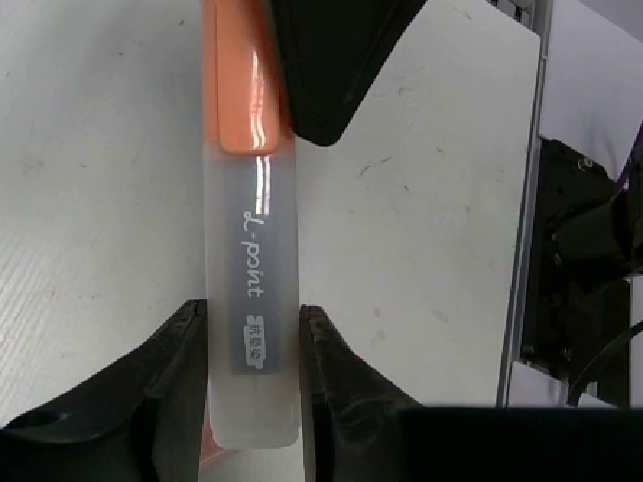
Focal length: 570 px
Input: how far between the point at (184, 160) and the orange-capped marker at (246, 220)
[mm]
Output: About 228 millimetres.
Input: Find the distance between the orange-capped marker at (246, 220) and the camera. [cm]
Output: About 14 centimetres.
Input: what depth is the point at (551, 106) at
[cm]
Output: About 53 centimetres.
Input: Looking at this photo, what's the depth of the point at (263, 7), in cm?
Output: About 13 centimetres.
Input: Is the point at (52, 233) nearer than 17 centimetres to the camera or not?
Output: No.
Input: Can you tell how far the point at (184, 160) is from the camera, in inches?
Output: About 14 inches.
